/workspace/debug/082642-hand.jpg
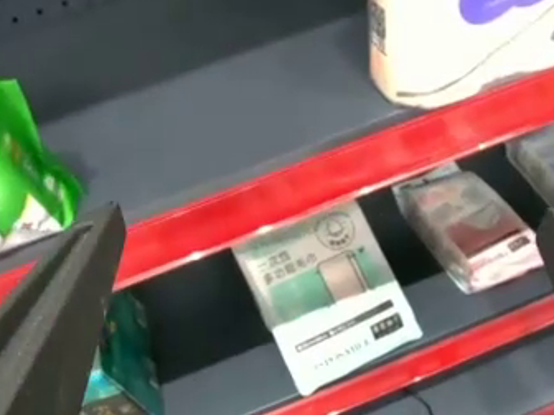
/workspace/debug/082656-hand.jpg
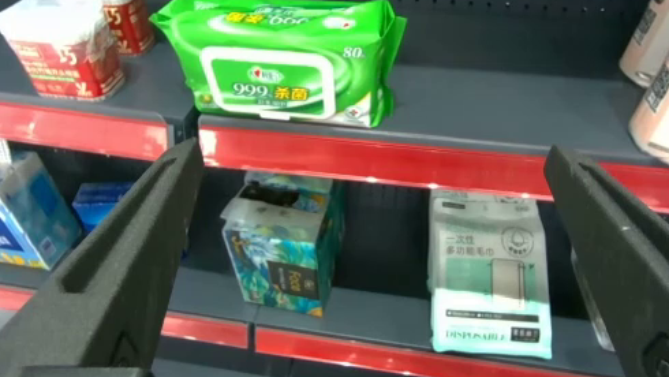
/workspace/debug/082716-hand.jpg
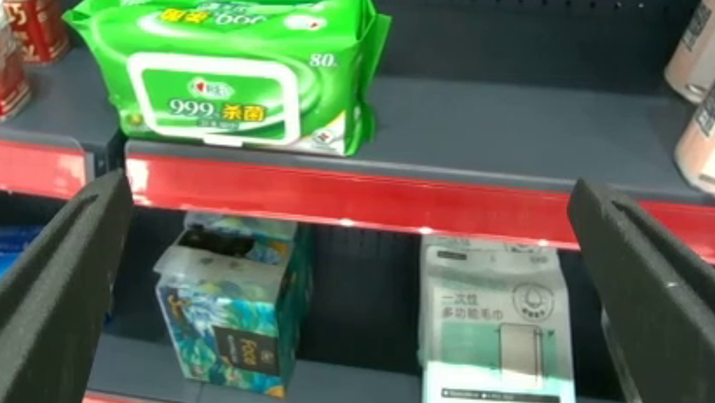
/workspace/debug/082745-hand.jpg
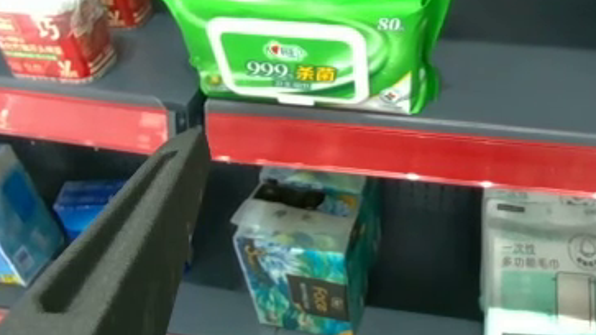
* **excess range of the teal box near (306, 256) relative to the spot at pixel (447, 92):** 15.7cm
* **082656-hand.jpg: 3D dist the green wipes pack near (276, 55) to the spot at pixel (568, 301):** 65.1cm
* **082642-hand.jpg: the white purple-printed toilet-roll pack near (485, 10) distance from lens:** 34.0cm
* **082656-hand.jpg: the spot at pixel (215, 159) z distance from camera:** 42.8cm
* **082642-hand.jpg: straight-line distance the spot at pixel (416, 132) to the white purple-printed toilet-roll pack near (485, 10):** 8.8cm
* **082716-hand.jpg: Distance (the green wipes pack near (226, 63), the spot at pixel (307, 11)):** 6.3cm
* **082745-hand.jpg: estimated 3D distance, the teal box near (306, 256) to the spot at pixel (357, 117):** 22.3cm
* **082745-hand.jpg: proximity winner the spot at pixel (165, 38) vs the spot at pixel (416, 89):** the spot at pixel (416, 89)
